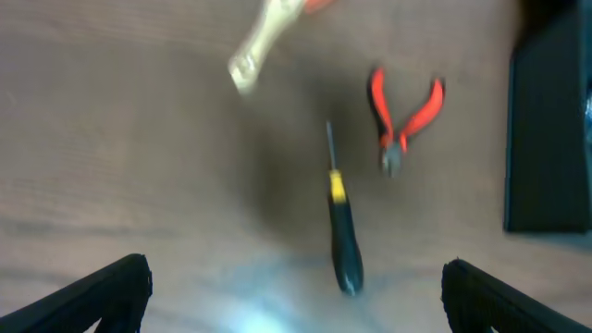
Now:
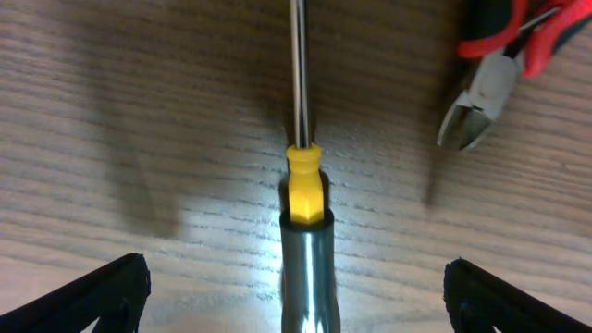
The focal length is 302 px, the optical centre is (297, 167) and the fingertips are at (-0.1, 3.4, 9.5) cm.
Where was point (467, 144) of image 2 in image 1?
[391, 175]
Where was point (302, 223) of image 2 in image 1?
[338, 202]
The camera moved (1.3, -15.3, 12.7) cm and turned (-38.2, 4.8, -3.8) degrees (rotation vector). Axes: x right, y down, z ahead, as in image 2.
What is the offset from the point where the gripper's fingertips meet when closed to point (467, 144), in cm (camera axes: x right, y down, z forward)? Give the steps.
Same point in image 1: (391, 175)
Lens distortion: small
Without the rotation = (391, 175) rotated by (38.2, -4.8, 3.8) degrees = (388, -47)
Parallax in y = -47 - 144 = -191 px
Pixels from centre = -47 - 167 = -214 px
Depth = (focal length * move down - pixels from centre * move ahead) / parallax = (302 * (-15.3) - (-214) * 12.7) / (-191) = (-4620.6 - (-2717.8)) / (-191) = -1902.8 / (-191) = 10.0 cm
Right of the camera = (x - centre x) * depth / focal length = (467 - 297) * 10.0 / 302 = 5.6 cm
Down from the camera = (y - centre y) * depth / focal length = (144 - 167) * 10.0 / 302 = -0.8 cm
From the fingertips = (right, down, depth) - fingertips = (5.6, -0.8, 10.0) - (-0.1, 3.4, 9.5) = (5.7, -4.2, 0.5) cm
Would closing now pinch that exact spot? no
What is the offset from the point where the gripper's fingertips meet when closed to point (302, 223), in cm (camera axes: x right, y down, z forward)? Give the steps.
Same point in image 1: (338, 202)
Lens distortion: small
Without the rotation = (338, 202) rotated by (38.2, -4.8, 3.8) degrees = (321, -16)
Parallax in y = -16 - 223 = -239 px
Pixels from centre = -16 - 167 = -183 px
Depth = (focal length * move down - pixels from centre * move ahead) / parallax = (302 * (-15.3) - (-183) * 12.7) / (-239) = (-4620.6 - (-2324.1)) / (-239) = -2296.5 / (-239) = 9.6 cm
Right of the camera = (x - centre x) * depth / focal length = (302 - 297) * 9.6 / 302 = 0.2 cm
Down from the camera = (y - centre y) * depth / focal length = (223 - 167) * 9.6 / 302 = 1.8 cm
From the fingertips = (right, down, depth) - fingertips = (0.2, 1.8, 9.6) - (-0.1, 3.4, 9.5) = (0.3, -1.6, 0.1) cm
Would closing now pinch that exact spot? maybe
